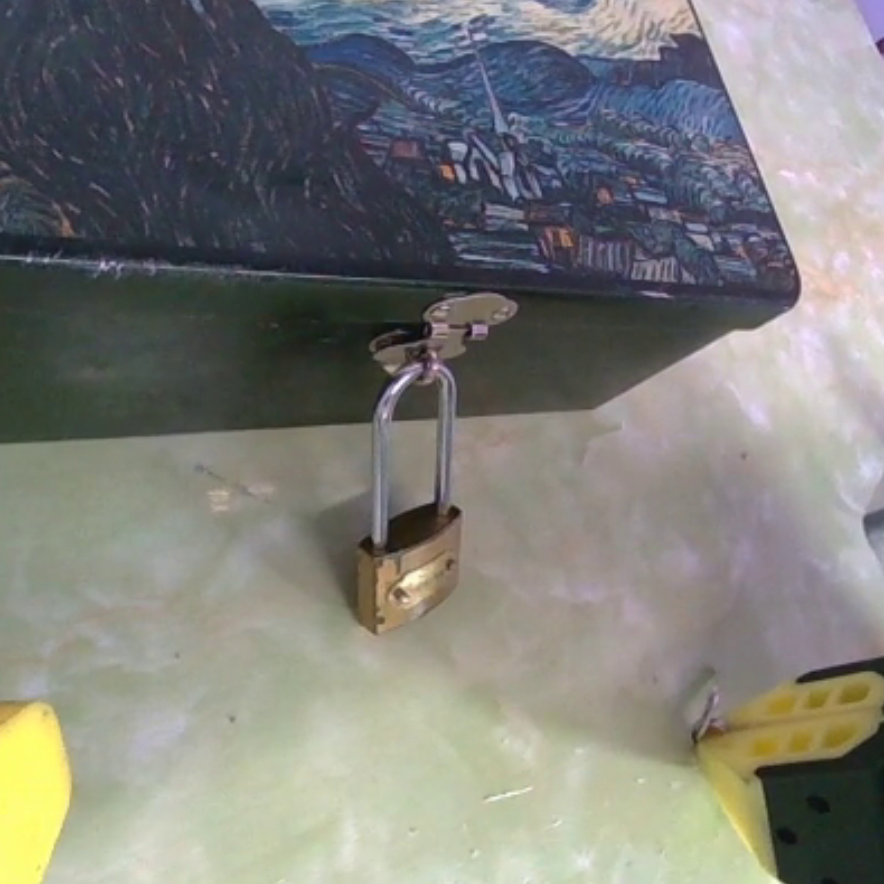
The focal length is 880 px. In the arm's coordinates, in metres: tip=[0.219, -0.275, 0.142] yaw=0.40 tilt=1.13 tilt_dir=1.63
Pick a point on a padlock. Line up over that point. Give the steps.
Padlock: at (410, 567)
Where the gripper would land: (146, 792)
Offset right in the image ≈ 0.047 m
Offset up in the image ≈ 0.055 m
Image right, in the arm's axes = (cos(yaw), sin(yaw)) = (cos(0.40), sin(0.40)) = (0.921, 0.389)
Image up, in the arm's axes = (-sin(yaw), cos(yaw)) = (-0.389, 0.921)
Move = offset right × image right + offset up × image up = 0.047 × (0.921, 0.389) + 0.055 × (-0.389, 0.921) = (0.022, 0.069) m
Target = tip + move = (0.219, -0.275) + (0.022, 0.069) = (0.241, -0.206) m
Length of the move = √(0.022² + 0.069²) = 0.072 m
Lined up before moving (within 0.02 m)? 0.072 ≥ 0.02, so no
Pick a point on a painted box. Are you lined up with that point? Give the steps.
Painted box: at (222, 86)
Where the gripper would land: (146, 792)
Offset right in the image ≈ -0.036 m (measured parallel to the ground, though from here the point appears right of the landing spot)
Offset up in the image ≈ 0.108 m
Image right, in the arm's axes = (cos(yaw), sin(yaw)) = (cos(0.40), sin(0.40)) = (0.921, 0.389)
Image up, in the arm's axes = (-sin(yaw), cos(yaw)) = (-0.389, 0.921)
Move = offset right × image right + offset up × image up = -0.036 × (0.921, 0.389) + 0.108 × (-0.389, 0.921) = (-0.075, 0.085) m
Target = tip + move = (0.219, -0.275) + (-0.075, 0.085) = (0.144, -0.190) m
Length of the move = √((-0.075)² + 0.085²) = 0.113 m
Lined up (within 0.02 m)? 0.113 ≥ 0.02, so no
